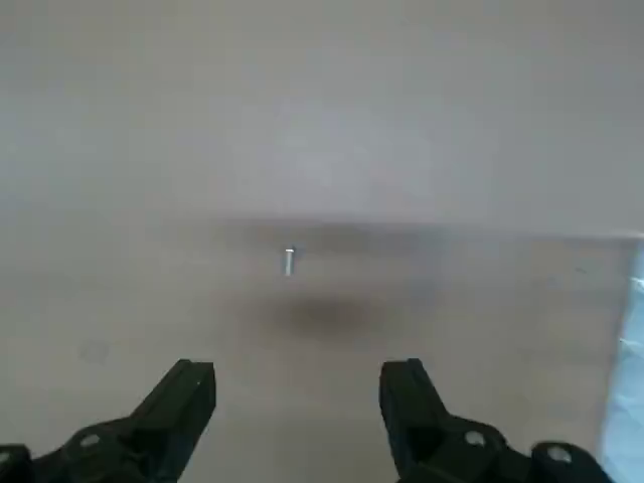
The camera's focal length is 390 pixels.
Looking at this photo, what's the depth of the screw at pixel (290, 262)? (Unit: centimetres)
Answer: 38.2 centimetres.
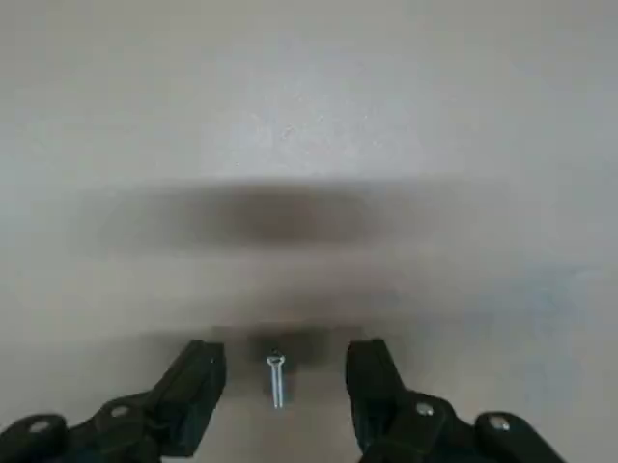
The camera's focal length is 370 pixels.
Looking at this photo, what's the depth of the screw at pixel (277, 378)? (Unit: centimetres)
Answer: 18.0 centimetres.
